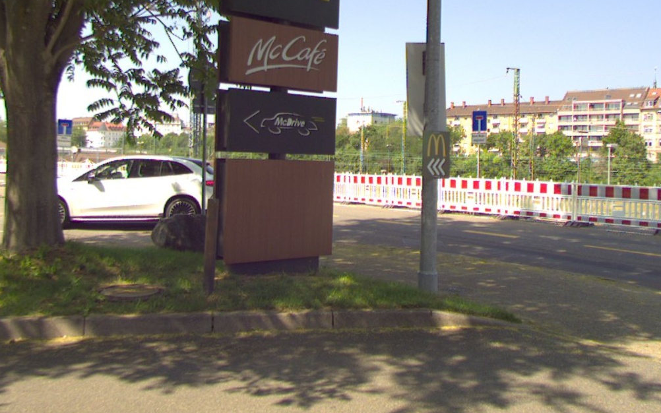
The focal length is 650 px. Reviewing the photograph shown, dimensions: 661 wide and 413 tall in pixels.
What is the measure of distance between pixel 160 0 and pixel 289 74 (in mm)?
1613

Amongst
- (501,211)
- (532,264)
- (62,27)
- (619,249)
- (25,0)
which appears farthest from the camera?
(501,211)

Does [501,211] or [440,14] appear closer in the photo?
[440,14]

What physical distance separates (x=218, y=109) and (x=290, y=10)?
1364mm

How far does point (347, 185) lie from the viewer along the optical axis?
22985 mm

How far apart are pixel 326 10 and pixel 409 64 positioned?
121 centimetres

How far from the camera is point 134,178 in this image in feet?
49.2

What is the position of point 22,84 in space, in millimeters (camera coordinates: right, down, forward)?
(-3128, -1198, 6527)

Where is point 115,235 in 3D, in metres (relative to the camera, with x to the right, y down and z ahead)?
(-4.62, 0.59, 14.04)

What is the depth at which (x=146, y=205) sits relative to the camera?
15.0 m

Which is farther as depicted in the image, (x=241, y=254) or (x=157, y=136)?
(x=157, y=136)

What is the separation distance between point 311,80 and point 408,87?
3.77 feet

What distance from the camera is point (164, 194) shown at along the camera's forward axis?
1501cm

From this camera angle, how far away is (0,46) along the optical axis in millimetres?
6595

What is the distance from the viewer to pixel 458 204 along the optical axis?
62.7 ft

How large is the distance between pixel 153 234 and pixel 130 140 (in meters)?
1.44

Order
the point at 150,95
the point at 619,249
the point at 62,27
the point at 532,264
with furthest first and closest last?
1. the point at 619,249
2. the point at 532,264
3. the point at 150,95
4. the point at 62,27

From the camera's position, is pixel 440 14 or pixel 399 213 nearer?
pixel 440 14

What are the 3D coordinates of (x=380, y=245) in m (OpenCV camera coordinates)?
(0.88, 0.66, 11.68)

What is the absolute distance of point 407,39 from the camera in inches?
274

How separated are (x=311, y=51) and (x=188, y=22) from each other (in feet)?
4.63

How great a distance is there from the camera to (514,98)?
203 feet

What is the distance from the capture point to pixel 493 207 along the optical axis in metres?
18.3
